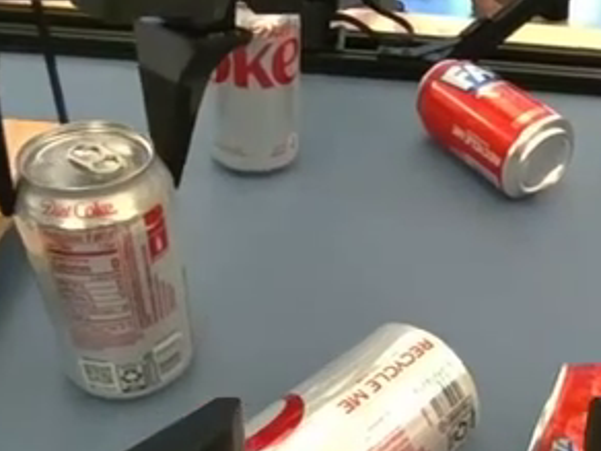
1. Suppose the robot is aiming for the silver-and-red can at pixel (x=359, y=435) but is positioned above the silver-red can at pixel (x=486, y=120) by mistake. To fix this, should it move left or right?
Left
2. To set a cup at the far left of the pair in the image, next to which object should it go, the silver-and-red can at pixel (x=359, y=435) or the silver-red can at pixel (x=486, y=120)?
The silver-and-red can
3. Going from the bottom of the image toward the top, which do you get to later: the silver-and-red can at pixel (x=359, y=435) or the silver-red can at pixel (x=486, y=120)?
The silver-red can
